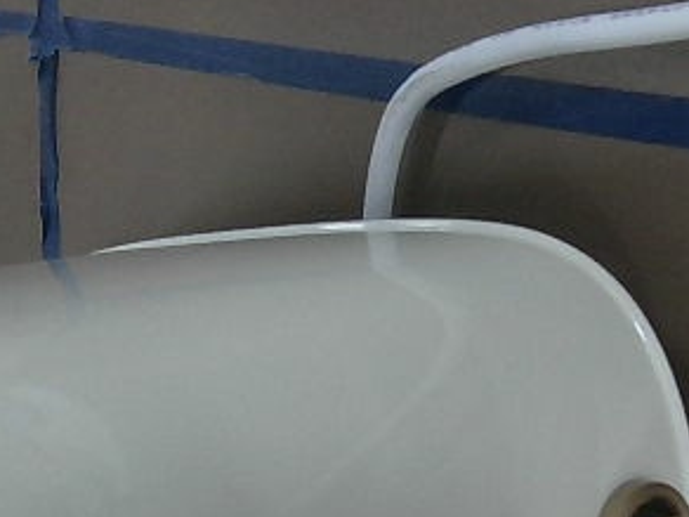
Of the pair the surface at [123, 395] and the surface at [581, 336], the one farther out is the surface at [581, 336].
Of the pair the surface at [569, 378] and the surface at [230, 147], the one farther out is the surface at [230, 147].
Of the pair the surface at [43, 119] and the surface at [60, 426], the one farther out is the surface at [43, 119].
